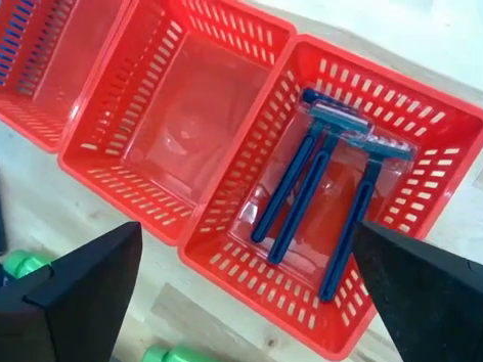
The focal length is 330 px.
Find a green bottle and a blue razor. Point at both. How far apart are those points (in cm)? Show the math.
Green bottle: pixel (24, 261), depth ≈ 29.3 cm
Blue razor: pixel (383, 147), depth ≈ 21.1 cm
Gap in the image plane ≈ 29.3 cm
Depth gap = 29.3 - 21.1 = 8.2 cm
Total distance = √(gap in the image plane² + depth gap²) = √(29.3² + 8.2²) = 30.4 cm
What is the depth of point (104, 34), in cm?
29.5
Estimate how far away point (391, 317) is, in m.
0.088
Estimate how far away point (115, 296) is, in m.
0.086
